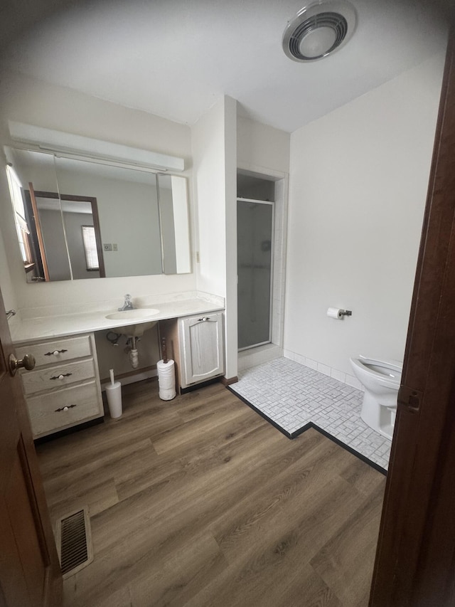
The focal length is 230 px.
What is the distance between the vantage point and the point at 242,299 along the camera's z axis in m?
3.17

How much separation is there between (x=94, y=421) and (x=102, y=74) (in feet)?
8.27

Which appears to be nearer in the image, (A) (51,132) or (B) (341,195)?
(A) (51,132)

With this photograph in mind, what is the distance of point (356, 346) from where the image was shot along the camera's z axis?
2.21 metres

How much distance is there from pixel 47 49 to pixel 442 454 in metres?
2.61

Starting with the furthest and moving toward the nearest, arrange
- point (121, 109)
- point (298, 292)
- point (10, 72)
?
point (298, 292), point (121, 109), point (10, 72)

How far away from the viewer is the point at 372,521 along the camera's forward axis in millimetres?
1149

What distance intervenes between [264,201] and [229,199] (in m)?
0.91

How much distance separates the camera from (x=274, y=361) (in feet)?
9.51

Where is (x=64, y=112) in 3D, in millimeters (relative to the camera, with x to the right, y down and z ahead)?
(-1254, -1464, 1804)

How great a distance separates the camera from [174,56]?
1494 millimetres

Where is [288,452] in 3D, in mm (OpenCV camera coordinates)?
(405, 978, 1546)

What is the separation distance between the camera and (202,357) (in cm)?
221

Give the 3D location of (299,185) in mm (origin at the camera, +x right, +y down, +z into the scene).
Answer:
(772, -1263, 2512)

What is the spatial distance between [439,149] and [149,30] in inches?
67.9

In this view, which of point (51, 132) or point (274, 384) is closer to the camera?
point (51, 132)

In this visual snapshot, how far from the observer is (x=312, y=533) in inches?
43.6

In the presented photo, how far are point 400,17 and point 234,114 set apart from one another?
1126 millimetres

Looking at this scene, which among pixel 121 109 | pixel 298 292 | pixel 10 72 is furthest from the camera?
pixel 298 292

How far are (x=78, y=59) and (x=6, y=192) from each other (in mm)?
1006

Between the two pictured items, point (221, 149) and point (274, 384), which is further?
point (274, 384)

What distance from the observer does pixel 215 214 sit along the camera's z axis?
7.18ft

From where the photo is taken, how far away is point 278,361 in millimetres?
2871
